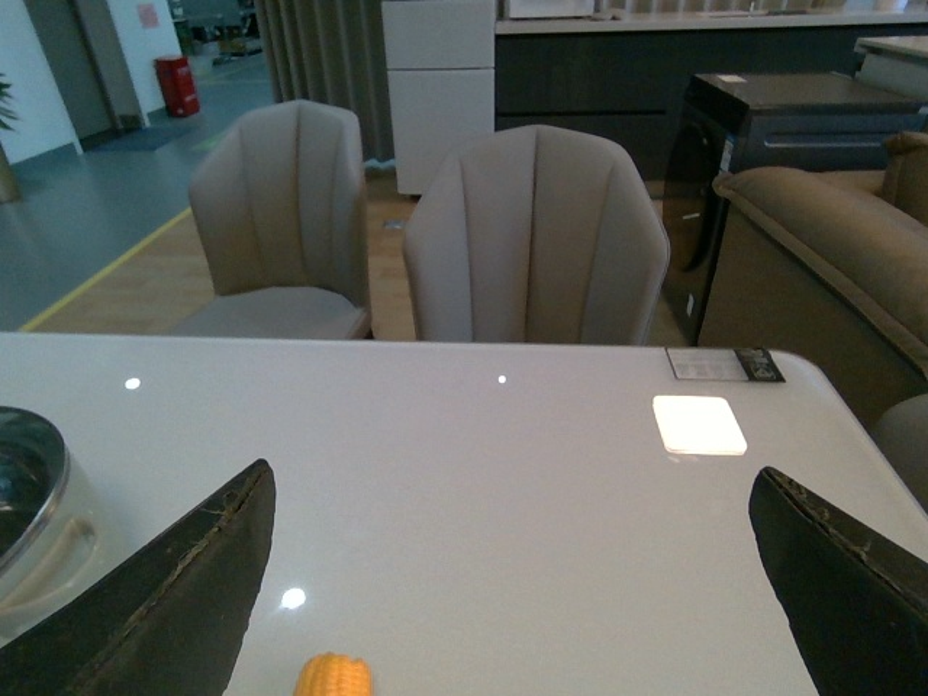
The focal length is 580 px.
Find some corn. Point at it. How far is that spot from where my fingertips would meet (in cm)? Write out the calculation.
Where the fingertips would meet: at (509, 484), depth ≈ 10.0 cm
Corn: at (329, 674), depth ≈ 37.3 cm
Ahead = object depth - fingertip depth = 37.3 - 10.0 = 27.3 cm
Right of the fingertips ≈ -9.5 cm
Down from the fingertips ≈ 18.6 cm
Straight-line distance = √(ahead² + right² + down²) = √(27.3² + (-9.5)² + 18.6²) = 34.4 cm
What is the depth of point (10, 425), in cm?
45.3
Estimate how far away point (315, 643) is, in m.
0.445
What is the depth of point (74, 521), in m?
0.393
